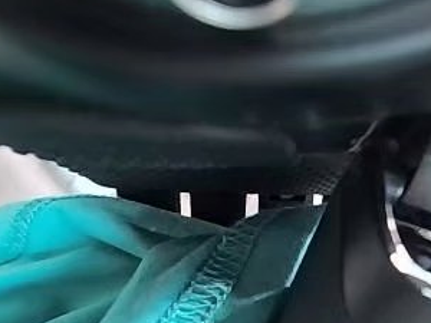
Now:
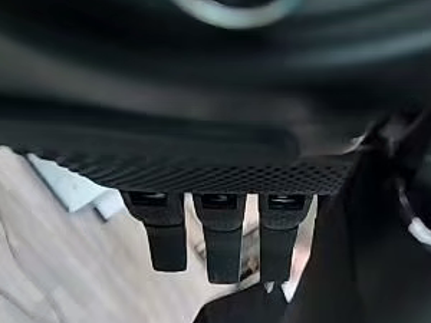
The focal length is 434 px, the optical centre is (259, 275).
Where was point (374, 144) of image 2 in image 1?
on the gripper
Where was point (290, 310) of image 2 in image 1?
on the gripper
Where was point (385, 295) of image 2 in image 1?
on the gripper
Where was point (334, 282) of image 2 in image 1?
on the gripper
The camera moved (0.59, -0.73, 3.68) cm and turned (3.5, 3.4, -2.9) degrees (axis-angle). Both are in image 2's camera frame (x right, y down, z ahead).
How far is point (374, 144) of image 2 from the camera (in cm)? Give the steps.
Match in image 1: it moves with the camera, so can't triangulate
Depth ≈ 6.2 cm
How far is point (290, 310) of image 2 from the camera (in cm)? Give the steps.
Match in image 1: it moves with the camera, so can't triangulate
Depth ≈ 7.8 cm
